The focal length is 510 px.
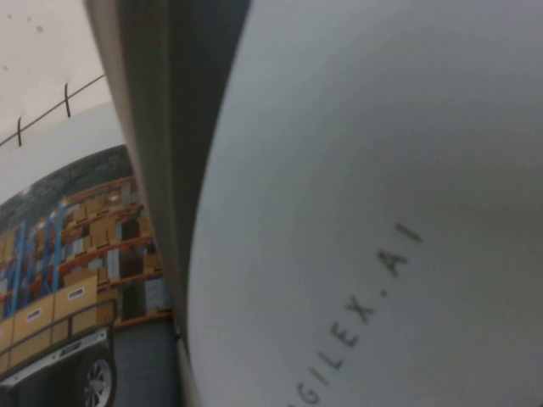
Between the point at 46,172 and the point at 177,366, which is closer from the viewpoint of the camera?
the point at 177,366

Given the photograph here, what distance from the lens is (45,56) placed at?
0.40 metres

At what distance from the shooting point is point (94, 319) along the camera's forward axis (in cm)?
23.9

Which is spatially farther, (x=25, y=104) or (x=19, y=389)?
(x=25, y=104)

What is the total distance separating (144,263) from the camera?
25.6 cm

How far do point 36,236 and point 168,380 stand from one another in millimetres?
133

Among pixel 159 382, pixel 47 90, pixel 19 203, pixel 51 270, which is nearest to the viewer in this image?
pixel 159 382

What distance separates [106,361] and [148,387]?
0.95 inches

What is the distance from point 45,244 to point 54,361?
0.08m

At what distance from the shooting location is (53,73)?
16.17 inches

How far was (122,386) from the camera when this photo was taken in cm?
21.5

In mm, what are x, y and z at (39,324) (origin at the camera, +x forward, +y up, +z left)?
(250, -55, 111)

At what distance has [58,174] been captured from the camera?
1.074ft

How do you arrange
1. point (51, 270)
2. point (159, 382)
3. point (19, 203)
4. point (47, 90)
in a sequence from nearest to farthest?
point (159, 382) → point (51, 270) → point (19, 203) → point (47, 90)

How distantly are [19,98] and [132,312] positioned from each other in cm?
26.6

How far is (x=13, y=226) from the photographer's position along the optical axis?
31.5 cm

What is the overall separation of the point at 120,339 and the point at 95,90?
0.24m

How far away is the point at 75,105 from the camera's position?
0.41m

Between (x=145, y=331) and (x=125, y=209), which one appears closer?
(x=145, y=331)

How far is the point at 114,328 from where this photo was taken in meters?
0.23

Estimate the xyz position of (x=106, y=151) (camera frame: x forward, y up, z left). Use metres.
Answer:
(0.320, 0.037, 0.101)

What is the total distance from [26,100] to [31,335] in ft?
0.80

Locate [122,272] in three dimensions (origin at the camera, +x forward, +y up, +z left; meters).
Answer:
(0.254, -0.031, 0.072)
